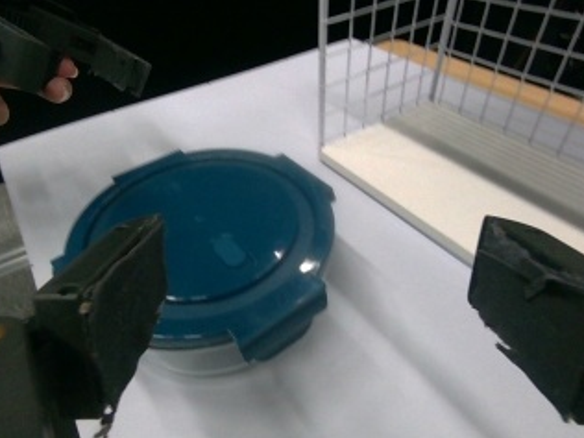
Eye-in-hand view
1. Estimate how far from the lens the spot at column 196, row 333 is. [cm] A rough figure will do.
I'd estimate 17cm.
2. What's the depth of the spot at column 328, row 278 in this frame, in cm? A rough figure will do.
Depth: 28cm.
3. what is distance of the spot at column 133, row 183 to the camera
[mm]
Roughly 245mm.
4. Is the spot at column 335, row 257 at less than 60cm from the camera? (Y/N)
Y.
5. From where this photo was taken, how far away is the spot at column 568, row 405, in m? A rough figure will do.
That's 0.07m.
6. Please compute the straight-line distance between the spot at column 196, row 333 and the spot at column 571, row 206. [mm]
I get 288mm.
